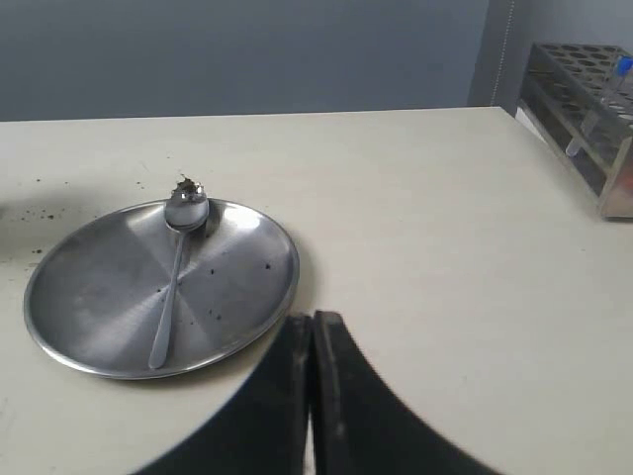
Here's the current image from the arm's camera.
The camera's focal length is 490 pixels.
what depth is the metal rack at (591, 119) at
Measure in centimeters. 50
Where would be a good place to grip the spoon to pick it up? By the middle of its handle.
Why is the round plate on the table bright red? It isn't red; it's silver-grey metal.
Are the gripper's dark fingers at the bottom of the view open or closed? Closed, or very nearly so.
